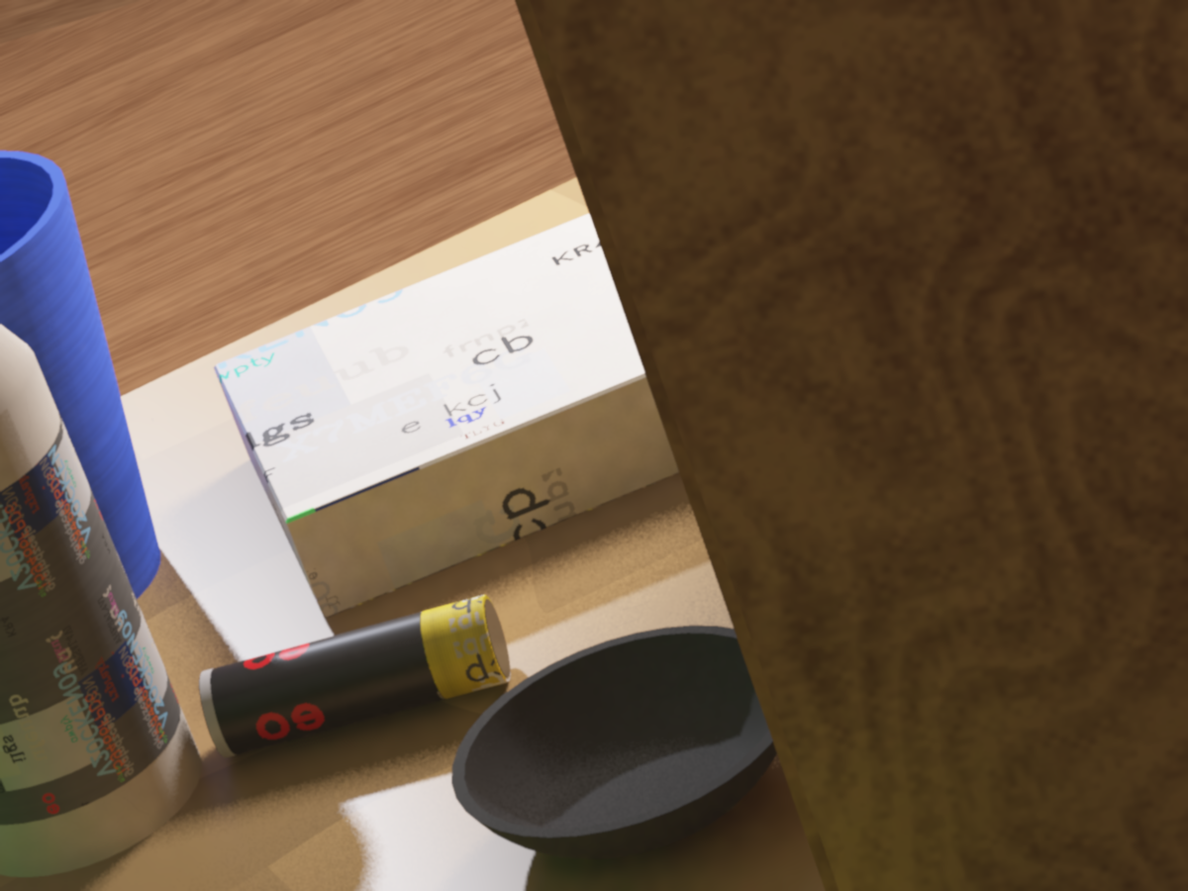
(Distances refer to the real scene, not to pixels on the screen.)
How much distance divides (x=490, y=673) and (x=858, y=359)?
28.6 cm

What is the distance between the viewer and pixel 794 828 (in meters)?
1.03

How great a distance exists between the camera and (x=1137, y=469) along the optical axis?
85.6cm

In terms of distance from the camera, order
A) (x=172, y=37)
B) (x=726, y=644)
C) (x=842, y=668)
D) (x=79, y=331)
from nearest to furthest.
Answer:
(x=842, y=668), (x=726, y=644), (x=79, y=331), (x=172, y=37)

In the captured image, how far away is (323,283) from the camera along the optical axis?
3.37 meters

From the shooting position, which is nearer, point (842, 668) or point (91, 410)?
point (842, 668)

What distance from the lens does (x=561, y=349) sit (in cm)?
120.0

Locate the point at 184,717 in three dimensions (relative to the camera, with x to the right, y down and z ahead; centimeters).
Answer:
(-9.6, 6.4, 113.7)

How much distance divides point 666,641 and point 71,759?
13.9 centimetres

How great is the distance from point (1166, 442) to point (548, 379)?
1.158ft

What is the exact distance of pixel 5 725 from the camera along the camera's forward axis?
1094 millimetres

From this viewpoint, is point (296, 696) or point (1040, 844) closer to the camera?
point (1040, 844)

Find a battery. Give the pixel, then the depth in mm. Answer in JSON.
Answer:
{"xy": [354, 676], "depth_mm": 1118}

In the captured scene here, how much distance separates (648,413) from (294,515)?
9.0 cm

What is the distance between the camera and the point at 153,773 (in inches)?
43.88

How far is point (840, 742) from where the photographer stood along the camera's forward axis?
88.5 centimetres

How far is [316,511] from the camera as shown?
45.94 inches

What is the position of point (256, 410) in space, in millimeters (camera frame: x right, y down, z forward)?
(-85, -9, 1223)
